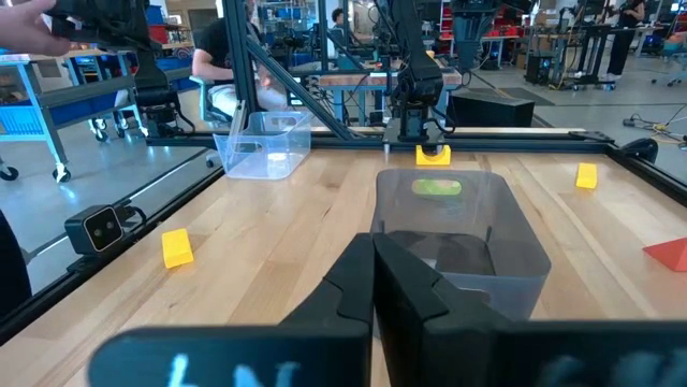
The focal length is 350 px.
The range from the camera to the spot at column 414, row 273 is 76 mm.
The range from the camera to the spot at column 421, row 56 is 693 mm.
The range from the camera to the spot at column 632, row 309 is 305 mm.
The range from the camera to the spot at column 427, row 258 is 391 mm.
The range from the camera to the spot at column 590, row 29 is 4266 mm.
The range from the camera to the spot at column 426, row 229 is 437 mm.
